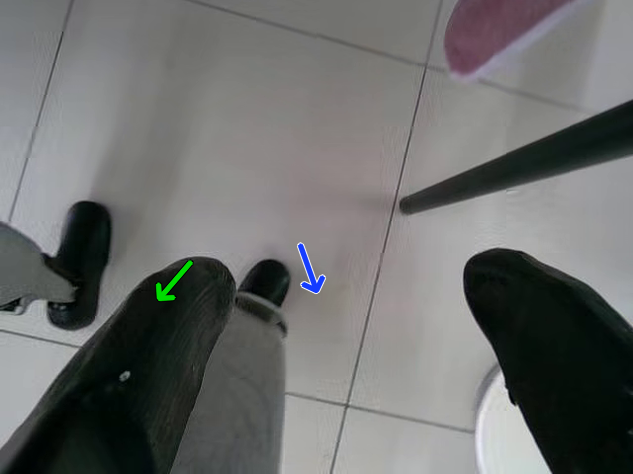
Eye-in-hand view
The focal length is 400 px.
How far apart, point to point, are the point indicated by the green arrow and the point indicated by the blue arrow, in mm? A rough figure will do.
Approx. 558 mm
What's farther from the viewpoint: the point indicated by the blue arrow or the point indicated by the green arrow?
The point indicated by the blue arrow
